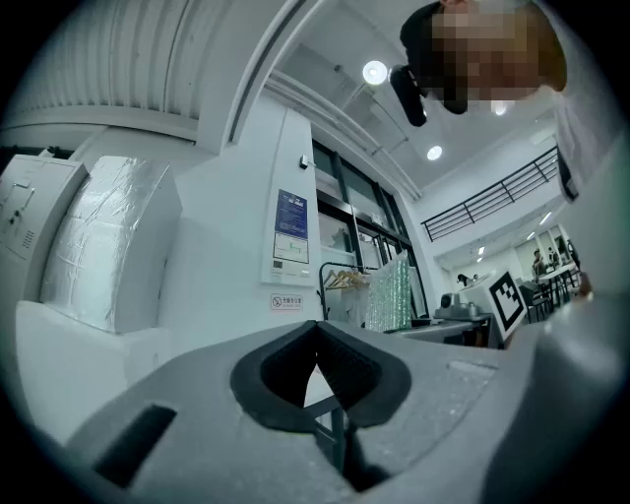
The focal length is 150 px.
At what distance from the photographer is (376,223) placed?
9.729ft

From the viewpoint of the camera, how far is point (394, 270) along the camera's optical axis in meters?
0.15

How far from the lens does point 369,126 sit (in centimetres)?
324.7

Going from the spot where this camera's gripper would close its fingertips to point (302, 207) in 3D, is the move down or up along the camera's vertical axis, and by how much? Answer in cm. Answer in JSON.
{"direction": "up", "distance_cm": 47.2}

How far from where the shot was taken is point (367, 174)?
13.729 ft

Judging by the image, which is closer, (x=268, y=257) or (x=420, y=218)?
(x=268, y=257)

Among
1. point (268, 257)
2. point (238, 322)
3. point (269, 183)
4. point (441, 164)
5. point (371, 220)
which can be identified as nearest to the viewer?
point (238, 322)

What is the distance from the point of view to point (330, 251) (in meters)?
1.98

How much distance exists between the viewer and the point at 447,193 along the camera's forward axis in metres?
4.40

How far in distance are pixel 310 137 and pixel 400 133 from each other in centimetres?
320.9

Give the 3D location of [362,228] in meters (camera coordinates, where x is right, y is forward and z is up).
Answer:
(0.888, 2.733, 0.392)

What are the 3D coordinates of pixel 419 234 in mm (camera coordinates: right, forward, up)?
(3546, 4464, 501)

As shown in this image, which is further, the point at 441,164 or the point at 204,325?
the point at 441,164

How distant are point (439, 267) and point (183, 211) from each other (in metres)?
7.03

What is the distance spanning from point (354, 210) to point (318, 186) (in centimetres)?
78.3

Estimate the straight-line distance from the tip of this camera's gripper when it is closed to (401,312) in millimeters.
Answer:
76

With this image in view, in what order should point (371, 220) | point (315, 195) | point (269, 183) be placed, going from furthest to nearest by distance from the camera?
point (371, 220) > point (315, 195) > point (269, 183)

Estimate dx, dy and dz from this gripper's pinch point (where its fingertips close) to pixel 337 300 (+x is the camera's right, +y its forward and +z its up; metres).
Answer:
(0.193, 1.252, -0.436)

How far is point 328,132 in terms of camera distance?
2928 mm

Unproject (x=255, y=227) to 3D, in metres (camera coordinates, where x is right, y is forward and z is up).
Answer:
(-0.463, 1.082, 0.165)

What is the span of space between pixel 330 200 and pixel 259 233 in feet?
4.89

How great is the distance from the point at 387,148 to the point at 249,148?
431.8cm

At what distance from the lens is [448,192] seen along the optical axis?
14.358 feet

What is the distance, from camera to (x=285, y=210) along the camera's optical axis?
129.0cm

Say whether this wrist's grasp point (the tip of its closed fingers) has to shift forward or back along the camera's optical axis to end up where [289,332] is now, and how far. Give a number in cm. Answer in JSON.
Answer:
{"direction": "back", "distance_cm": 1.9}

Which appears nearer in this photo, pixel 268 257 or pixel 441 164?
pixel 268 257
